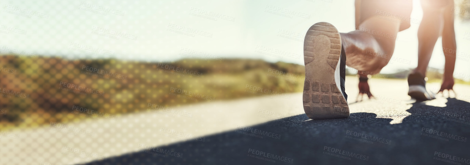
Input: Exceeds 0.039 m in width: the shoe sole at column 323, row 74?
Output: yep
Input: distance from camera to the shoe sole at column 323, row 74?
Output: around 0.769 m
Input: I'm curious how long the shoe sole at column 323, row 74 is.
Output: around 0.275 m
